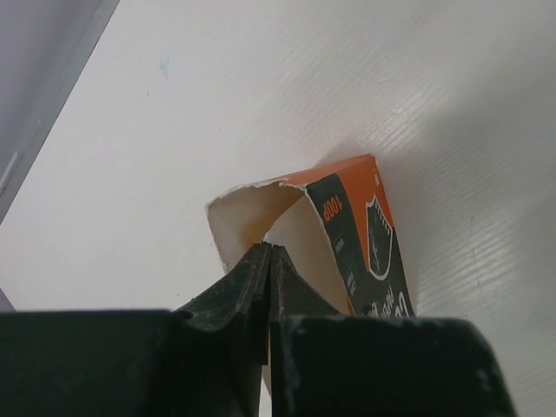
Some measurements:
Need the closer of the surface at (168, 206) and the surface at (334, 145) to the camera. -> the surface at (334, 145)
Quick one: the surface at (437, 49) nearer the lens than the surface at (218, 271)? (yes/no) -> yes
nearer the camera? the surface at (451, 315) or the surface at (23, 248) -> the surface at (451, 315)
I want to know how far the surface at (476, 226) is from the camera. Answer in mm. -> roughly 232 mm
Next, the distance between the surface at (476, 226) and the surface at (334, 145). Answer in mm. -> roughly 115 mm
